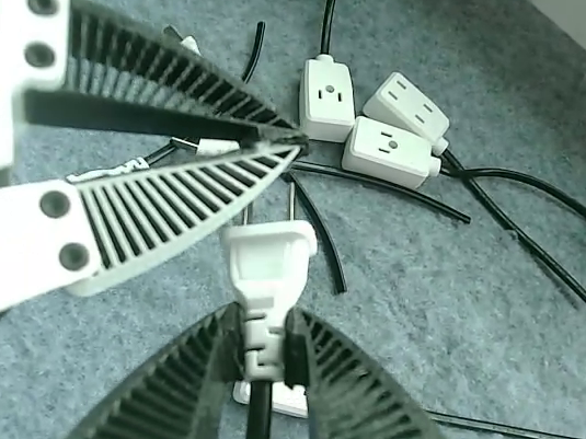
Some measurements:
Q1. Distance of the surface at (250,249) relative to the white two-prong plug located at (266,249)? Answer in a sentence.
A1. My estimate is 0.004 m.

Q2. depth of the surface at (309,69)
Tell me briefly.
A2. Somewhere near 0.296 m.

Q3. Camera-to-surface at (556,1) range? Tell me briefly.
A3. 0.405 m from the camera.

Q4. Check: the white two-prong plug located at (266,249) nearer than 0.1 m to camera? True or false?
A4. False.

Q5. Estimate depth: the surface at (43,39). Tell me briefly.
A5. Around 0.094 m.

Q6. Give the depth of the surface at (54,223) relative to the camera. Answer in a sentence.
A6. The camera is 0.089 m from the surface at (54,223).

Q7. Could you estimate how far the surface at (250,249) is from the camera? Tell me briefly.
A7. Depth: 0.119 m.

